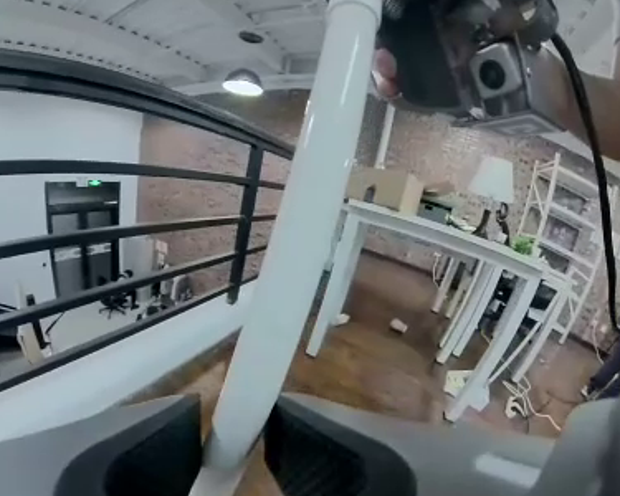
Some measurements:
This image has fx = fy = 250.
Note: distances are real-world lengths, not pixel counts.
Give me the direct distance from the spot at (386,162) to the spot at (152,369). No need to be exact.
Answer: Around 3.8 m
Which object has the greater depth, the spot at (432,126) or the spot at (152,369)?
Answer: The spot at (432,126)
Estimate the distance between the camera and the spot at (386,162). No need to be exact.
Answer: Around 3.6 m
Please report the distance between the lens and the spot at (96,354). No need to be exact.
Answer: Around 0.6 m
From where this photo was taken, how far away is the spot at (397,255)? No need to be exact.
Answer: Around 3.9 m
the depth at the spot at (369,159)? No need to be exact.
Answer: Around 3.7 m
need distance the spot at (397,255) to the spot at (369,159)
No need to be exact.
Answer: Around 1.5 m
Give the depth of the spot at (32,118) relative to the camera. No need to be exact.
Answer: Around 2.3 m
